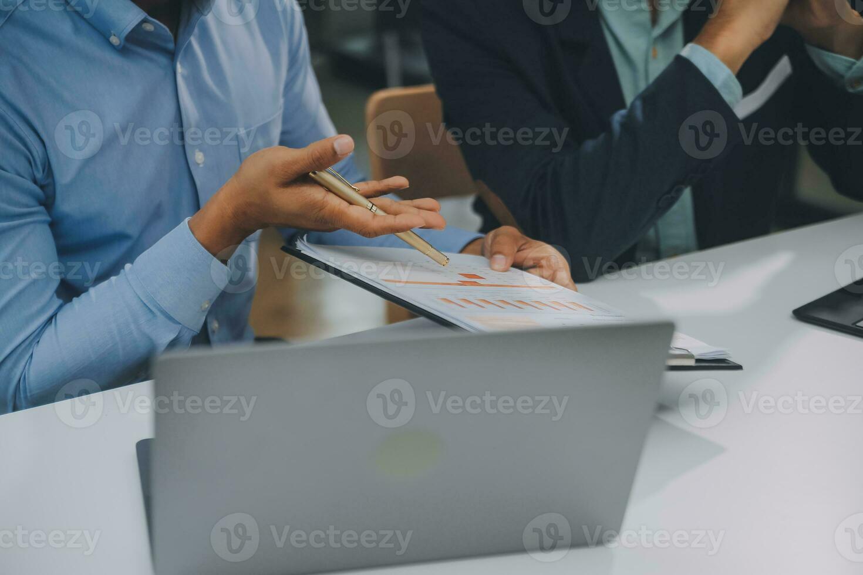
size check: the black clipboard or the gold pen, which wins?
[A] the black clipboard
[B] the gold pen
A
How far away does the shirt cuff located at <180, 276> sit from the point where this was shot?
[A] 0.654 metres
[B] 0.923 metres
B
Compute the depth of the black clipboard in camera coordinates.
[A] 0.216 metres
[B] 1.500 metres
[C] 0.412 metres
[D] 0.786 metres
D
